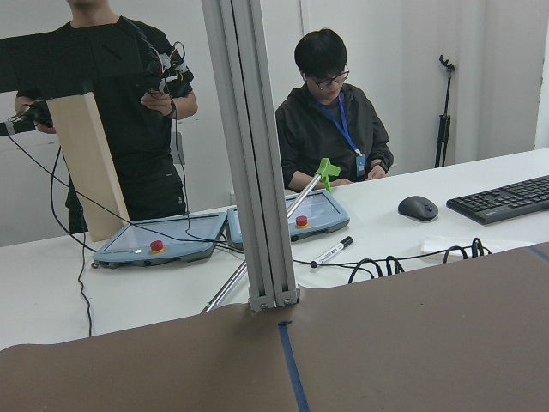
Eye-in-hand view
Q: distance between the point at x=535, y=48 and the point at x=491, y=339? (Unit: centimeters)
around 196.5 centimeters

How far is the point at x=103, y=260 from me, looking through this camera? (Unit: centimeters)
around 94.5 centimeters

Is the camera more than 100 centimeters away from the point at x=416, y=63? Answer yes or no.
yes

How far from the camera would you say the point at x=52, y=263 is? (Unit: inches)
around 40.6 inches

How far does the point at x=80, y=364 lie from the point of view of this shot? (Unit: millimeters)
around 500 millimeters

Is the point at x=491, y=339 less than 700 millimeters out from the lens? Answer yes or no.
yes

